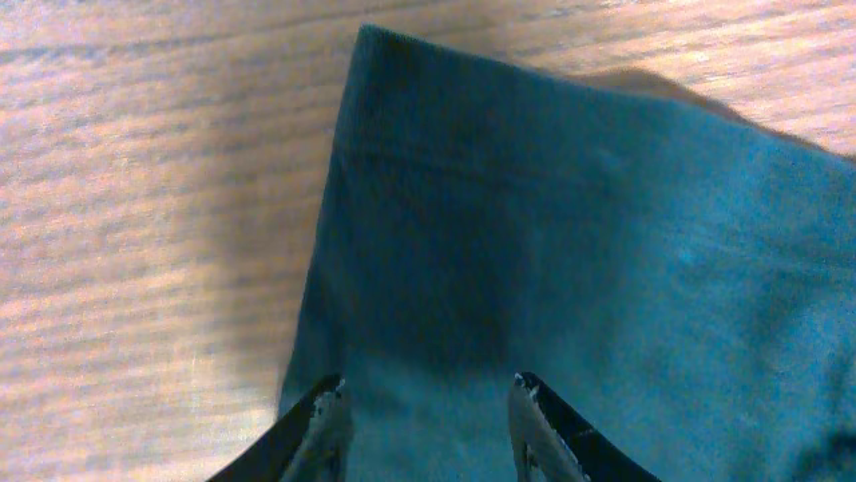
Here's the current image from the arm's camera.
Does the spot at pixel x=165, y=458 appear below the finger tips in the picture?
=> yes
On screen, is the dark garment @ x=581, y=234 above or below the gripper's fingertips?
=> above
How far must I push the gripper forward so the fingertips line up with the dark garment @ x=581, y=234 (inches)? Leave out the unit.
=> 0.9
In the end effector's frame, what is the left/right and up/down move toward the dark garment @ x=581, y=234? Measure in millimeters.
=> 37 right / 28 up
